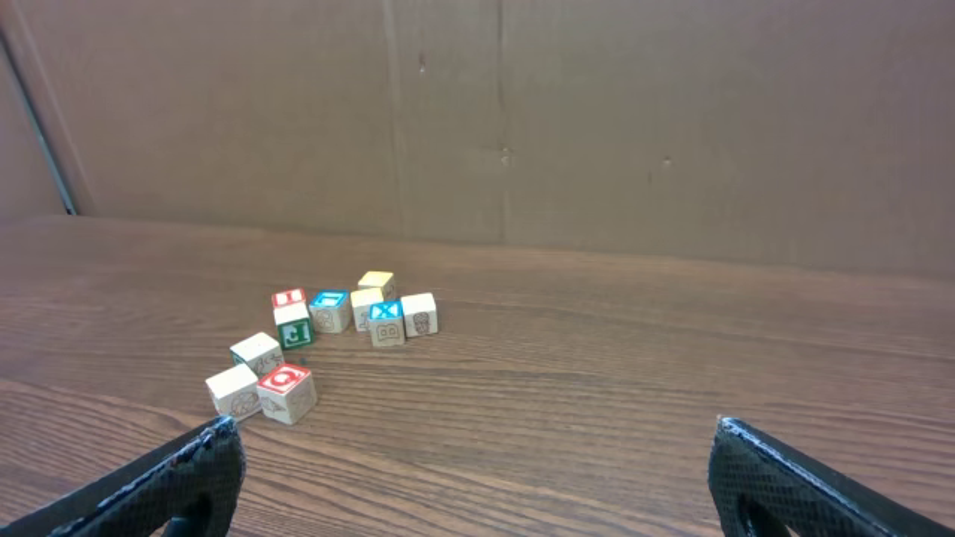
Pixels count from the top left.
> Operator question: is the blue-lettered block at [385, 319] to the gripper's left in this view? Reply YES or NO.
YES
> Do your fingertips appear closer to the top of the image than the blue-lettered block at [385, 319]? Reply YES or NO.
NO
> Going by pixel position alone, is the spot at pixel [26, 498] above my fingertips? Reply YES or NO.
NO
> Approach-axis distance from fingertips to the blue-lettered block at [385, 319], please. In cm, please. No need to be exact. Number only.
31
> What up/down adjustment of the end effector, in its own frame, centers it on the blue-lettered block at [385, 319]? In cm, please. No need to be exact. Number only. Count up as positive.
-16
